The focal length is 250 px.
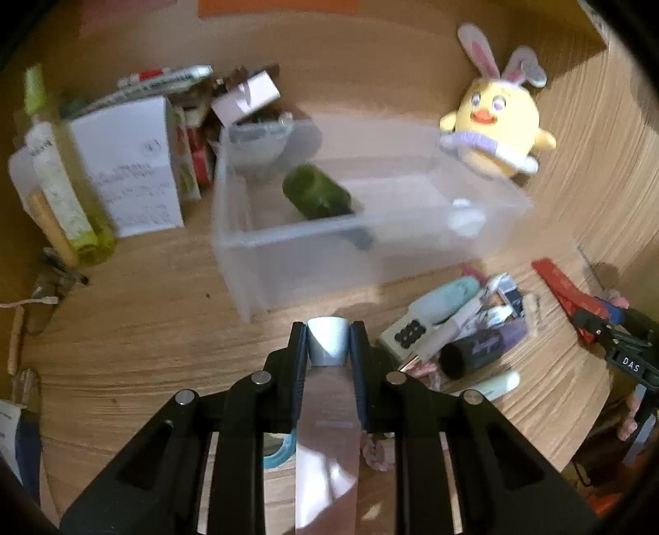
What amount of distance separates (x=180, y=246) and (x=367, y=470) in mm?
231

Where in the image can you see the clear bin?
(363, 214)

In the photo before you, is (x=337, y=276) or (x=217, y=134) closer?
(x=337, y=276)

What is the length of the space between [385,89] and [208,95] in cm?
26.4

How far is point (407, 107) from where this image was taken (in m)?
0.354

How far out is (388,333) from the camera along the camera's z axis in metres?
0.153

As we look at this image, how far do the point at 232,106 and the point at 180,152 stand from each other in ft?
0.247

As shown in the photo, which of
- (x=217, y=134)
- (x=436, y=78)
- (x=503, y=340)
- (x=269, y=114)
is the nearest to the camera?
(x=503, y=340)

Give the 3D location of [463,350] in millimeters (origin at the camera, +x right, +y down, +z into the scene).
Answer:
(83, 51, 134)

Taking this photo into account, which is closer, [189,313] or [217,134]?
[189,313]

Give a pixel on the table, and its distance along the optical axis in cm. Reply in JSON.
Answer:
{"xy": [136, 338], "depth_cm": 14.5}

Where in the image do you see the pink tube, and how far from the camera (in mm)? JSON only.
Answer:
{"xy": [328, 449], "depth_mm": 75}

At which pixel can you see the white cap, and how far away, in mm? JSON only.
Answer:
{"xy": [328, 340], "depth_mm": 111}

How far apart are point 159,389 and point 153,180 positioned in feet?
0.571

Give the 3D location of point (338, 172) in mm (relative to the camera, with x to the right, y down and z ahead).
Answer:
(10, -110, 281)

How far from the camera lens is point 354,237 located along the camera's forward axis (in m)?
0.137

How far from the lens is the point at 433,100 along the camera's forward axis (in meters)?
0.350

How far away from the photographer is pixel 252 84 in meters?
0.214

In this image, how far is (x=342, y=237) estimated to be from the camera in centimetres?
13.3

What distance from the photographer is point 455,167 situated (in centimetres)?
26.2

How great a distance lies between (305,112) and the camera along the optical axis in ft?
1.049
